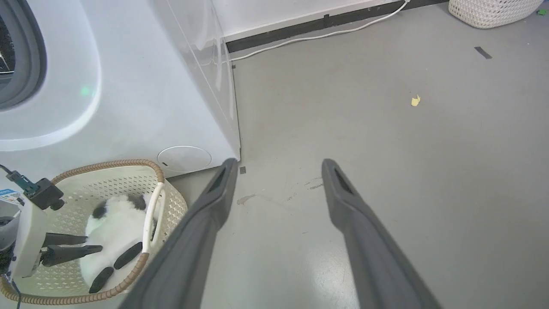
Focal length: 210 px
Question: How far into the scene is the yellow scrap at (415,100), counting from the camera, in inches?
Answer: 22.9 inches

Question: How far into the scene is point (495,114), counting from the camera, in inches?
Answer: 20.4 inches

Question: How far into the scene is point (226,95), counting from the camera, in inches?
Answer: 21.4 inches

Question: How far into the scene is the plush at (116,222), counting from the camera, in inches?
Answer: 15.4 inches

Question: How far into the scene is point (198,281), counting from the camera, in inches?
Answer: 2.5 inches

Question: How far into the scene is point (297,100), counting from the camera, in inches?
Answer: 25.6 inches

